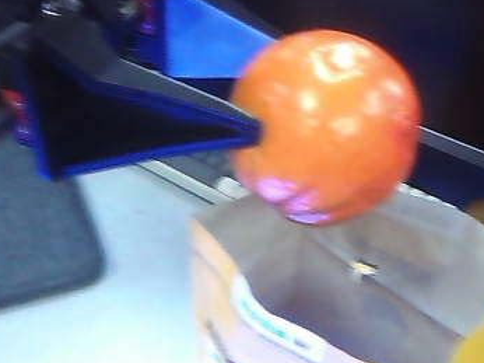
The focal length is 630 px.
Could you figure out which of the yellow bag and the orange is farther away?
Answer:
yellow bag
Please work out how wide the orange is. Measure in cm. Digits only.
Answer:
6.0
